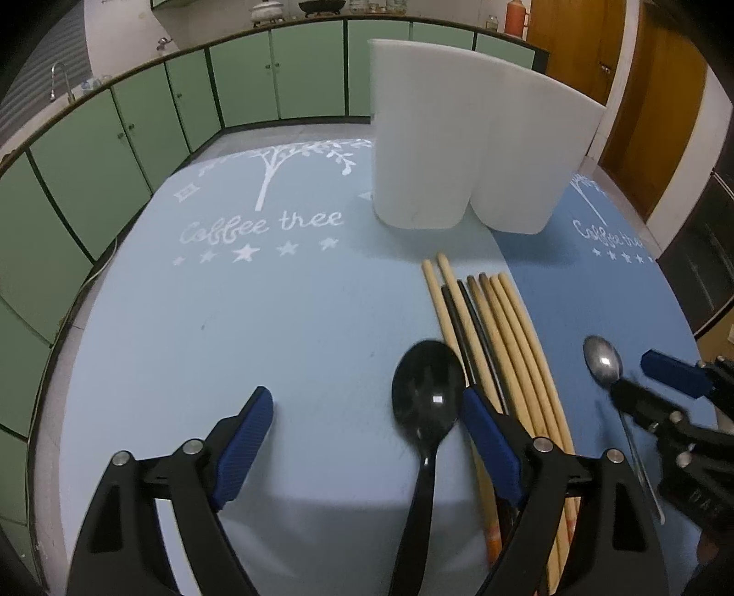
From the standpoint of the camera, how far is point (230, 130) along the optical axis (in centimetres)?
157.0

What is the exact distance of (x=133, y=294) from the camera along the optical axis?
0.506 ft

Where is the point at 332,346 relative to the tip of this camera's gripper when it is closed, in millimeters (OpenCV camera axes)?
(-16, -18, 7)

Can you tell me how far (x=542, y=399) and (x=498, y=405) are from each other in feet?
0.087

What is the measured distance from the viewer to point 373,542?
0.088 meters

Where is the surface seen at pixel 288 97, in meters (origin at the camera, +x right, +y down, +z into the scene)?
(-0.502, -1.387, 1.383)

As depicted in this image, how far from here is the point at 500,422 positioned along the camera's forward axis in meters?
0.084

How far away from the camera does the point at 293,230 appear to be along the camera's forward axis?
0.599 ft

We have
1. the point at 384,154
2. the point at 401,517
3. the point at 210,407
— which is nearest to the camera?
the point at 401,517

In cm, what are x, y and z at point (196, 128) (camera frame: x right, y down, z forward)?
(-108.1, -116.8, 126.4)

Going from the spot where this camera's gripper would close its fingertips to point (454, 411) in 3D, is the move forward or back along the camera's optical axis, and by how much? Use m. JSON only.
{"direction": "back", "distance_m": 0.023}

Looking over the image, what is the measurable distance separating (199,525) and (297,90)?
6.526 feet

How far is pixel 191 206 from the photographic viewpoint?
20.5 centimetres

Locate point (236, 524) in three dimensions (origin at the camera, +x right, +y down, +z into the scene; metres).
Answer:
(-0.058, 0.095, 0.088)

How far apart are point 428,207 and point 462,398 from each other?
117 millimetres

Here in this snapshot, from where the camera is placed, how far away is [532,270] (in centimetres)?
16.8

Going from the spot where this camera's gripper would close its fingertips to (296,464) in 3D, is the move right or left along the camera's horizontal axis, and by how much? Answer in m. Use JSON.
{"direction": "left", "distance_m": 0.030}

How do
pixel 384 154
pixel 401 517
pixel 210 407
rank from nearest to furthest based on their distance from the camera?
pixel 401 517 < pixel 210 407 < pixel 384 154

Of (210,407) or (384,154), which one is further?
(384,154)

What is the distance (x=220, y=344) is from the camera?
0.136 metres

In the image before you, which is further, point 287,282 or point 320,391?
point 287,282

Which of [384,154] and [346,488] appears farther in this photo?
[384,154]

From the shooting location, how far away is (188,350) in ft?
0.439

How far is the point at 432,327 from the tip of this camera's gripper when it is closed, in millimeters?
46

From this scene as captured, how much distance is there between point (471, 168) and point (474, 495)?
0.571 ft

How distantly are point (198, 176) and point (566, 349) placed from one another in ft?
1.160

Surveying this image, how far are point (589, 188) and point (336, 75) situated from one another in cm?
167.8
